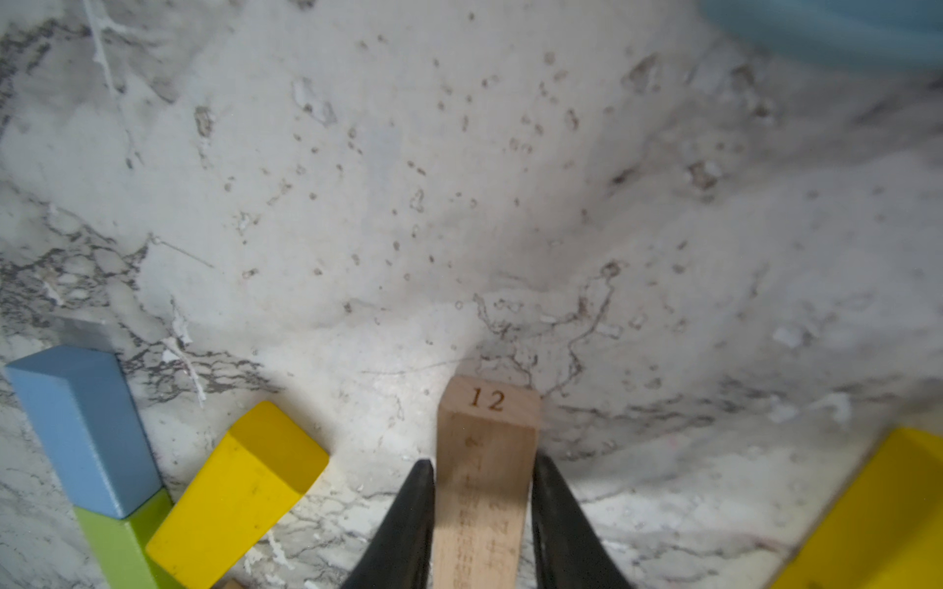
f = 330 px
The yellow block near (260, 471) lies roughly 0.066 metres from the fingertips.
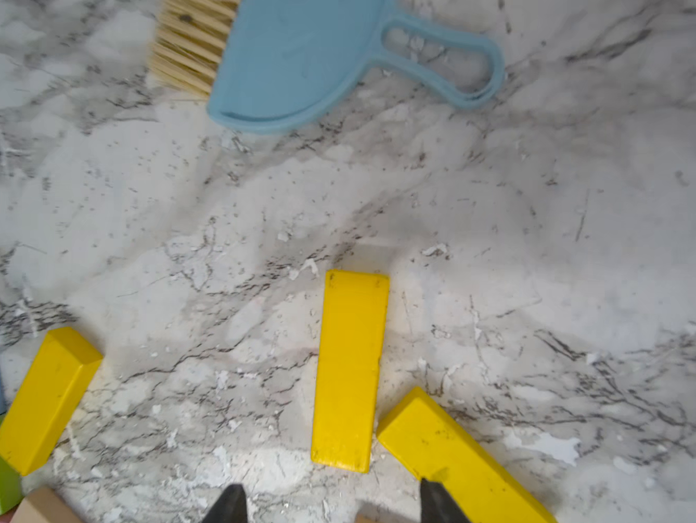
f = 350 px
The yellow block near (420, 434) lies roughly 0.083 metres from the fingertips.
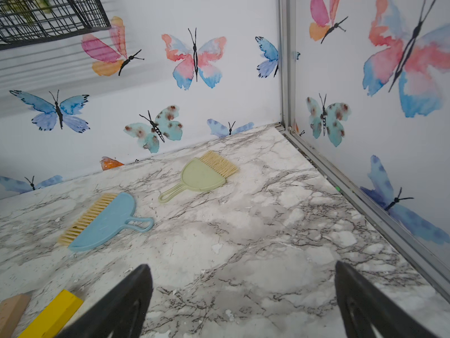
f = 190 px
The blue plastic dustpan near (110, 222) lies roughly 0.335 metres from the fingertips.
